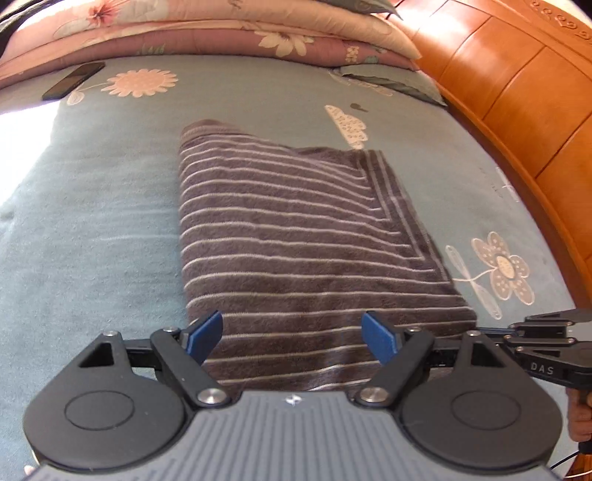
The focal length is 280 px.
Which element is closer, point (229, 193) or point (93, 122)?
point (229, 193)

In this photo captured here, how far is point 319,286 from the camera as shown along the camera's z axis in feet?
0.70

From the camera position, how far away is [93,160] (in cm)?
25.2

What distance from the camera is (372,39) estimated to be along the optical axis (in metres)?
0.61

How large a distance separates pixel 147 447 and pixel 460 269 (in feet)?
1.27

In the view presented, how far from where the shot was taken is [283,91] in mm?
459

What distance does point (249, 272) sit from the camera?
0.636 feet

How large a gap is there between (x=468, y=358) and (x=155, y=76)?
577mm

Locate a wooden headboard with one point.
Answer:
(518, 92)

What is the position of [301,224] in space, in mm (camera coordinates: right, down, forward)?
(7, -21, 235)

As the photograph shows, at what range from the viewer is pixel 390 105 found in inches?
23.18

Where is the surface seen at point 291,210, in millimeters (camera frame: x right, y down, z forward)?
(-2, -33, 238)

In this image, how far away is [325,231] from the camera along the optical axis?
0.790 feet

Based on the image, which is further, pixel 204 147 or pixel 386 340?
pixel 204 147

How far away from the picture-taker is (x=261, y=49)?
0.57m

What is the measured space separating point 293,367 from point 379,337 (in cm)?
8.4

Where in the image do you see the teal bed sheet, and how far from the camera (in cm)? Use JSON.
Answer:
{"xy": [92, 222], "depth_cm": 20.9}

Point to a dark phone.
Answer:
(73,80)

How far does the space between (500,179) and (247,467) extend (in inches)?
32.21

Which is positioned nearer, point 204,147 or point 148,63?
point 204,147
